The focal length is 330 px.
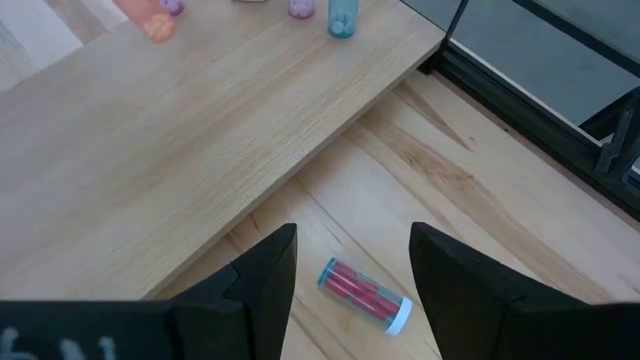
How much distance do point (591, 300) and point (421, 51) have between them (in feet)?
0.748

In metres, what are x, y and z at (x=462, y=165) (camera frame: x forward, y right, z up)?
(0.276, 0.117, 0.013)

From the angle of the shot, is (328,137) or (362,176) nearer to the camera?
(328,137)

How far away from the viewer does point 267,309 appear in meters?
0.071

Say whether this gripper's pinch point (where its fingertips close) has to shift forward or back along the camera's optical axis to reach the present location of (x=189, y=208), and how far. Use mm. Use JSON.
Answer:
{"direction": "forward", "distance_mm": 103}

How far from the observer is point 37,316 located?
3.6 centimetres

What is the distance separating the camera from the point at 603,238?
0.255 meters

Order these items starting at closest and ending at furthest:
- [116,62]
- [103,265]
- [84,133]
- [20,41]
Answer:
1. [103,265]
2. [84,133]
3. [116,62]
4. [20,41]

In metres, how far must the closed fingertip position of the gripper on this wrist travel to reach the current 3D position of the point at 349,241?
0.145

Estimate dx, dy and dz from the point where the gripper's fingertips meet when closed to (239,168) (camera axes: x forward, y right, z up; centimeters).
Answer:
(11.4, -6.9, 2.7)

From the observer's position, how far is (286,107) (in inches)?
9.51

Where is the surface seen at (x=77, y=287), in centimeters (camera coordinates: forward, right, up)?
(19.3, -14.8, -6.4)

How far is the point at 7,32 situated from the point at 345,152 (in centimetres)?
35.7

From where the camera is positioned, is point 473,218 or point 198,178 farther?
point 473,218

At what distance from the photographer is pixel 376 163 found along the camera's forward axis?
0.905 feet

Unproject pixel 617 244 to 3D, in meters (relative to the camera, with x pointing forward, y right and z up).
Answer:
(0.253, 0.230, -0.050)

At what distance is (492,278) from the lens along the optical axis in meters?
0.067

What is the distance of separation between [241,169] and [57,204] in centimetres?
12.1

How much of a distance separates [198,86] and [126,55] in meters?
0.069

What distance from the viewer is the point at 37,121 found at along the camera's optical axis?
23.4 cm

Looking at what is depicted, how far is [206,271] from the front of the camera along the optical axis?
240mm

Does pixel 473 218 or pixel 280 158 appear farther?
pixel 473 218

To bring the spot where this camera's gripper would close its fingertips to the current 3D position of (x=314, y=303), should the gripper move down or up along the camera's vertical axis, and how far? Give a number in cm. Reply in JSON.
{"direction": "down", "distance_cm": 7.0}

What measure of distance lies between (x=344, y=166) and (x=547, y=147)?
0.175 m

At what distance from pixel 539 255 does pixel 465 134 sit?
0.372 feet

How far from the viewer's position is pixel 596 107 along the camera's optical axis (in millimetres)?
333

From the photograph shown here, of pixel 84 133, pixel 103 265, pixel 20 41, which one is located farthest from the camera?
pixel 20 41
